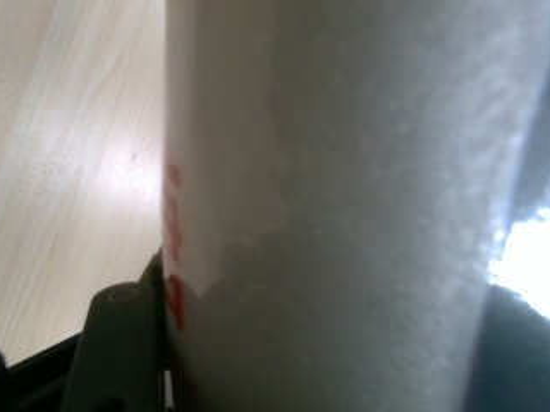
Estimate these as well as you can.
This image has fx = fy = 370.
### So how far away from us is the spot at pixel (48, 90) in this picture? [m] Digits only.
0.211

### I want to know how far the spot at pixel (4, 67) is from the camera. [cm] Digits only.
17.7

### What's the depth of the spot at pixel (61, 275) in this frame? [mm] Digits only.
265

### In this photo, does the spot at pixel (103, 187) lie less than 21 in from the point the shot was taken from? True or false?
true

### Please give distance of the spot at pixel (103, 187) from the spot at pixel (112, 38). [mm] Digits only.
114

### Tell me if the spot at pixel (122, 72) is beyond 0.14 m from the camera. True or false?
true

